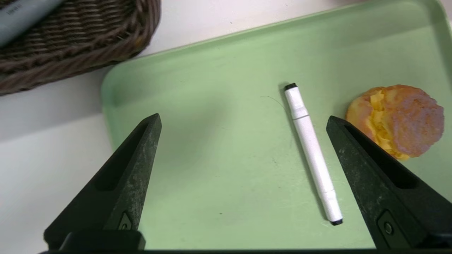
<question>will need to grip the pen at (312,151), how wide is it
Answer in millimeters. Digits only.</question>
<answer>17</answer>
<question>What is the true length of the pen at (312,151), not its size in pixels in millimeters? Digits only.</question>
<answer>153</answer>
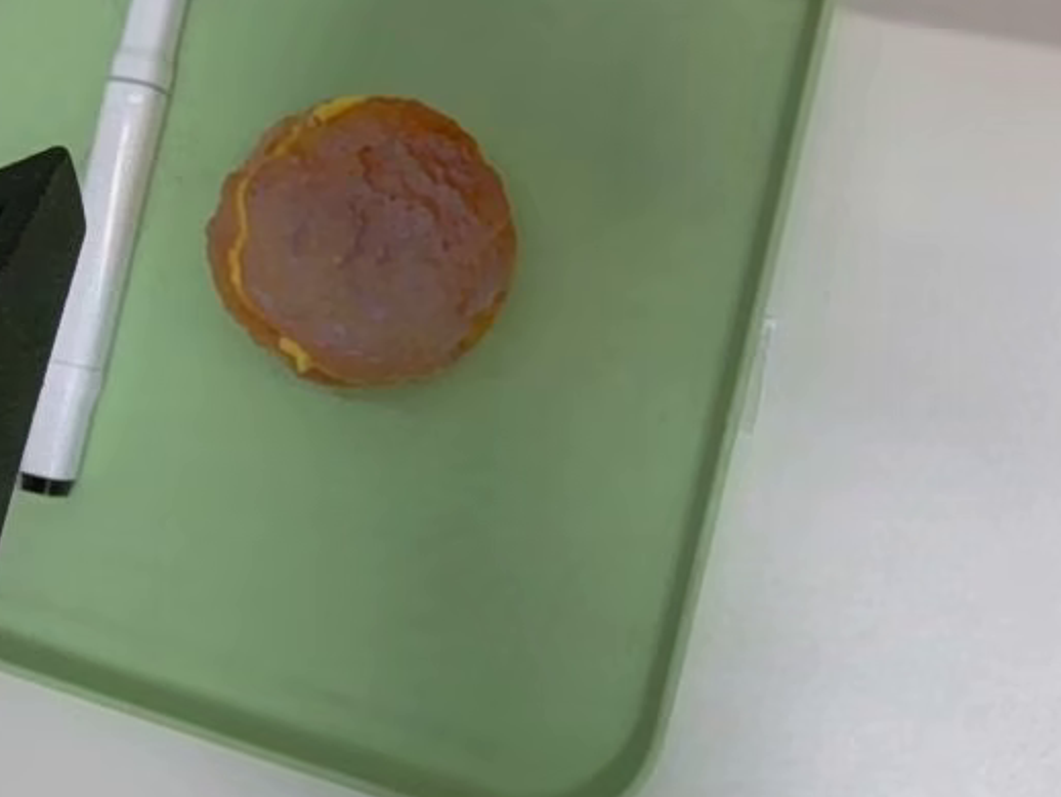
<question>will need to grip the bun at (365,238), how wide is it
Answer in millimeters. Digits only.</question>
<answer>72</answer>
